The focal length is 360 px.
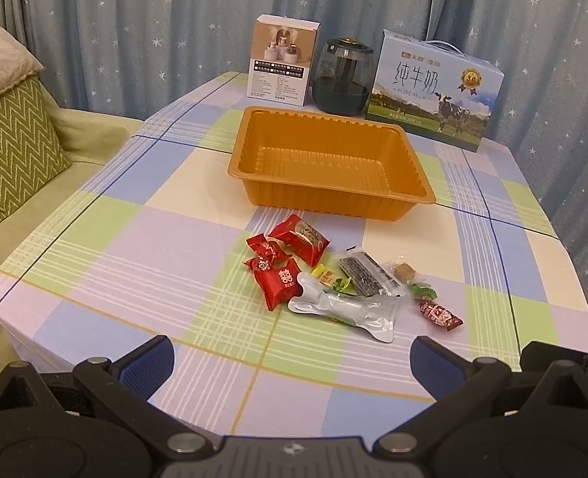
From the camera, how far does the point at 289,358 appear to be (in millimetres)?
330

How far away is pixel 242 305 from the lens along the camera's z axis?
1.206ft

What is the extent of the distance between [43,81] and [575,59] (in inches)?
70.28

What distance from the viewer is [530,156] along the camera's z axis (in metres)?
0.90

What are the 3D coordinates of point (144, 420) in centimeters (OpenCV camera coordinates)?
(-3.1, 3.8, 6.4)

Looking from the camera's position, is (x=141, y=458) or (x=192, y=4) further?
(x=192, y=4)

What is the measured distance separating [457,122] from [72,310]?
789 mm

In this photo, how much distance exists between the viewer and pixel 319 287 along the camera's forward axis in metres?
0.37

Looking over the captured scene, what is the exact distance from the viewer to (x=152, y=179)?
50.7 centimetres

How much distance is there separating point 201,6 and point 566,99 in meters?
1.07

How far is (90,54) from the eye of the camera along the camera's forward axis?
3.258 feet

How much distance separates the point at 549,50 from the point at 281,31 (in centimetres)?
71.0

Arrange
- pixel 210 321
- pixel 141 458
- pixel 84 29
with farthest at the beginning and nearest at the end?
pixel 84 29
pixel 210 321
pixel 141 458

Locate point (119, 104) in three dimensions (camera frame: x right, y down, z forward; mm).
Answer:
(-625, -490, 1136)

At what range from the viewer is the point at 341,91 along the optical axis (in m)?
0.73

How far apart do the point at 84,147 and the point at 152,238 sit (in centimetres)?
91.2

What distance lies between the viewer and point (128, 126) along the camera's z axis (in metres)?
1.01

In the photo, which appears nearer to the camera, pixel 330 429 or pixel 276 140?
pixel 330 429

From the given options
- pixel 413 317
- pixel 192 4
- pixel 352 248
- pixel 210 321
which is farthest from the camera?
pixel 192 4

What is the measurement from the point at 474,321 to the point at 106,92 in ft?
4.26

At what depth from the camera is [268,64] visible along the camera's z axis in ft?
2.39

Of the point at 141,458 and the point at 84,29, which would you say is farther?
the point at 84,29

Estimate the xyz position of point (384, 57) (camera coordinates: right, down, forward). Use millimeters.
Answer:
(187, -379, 670)
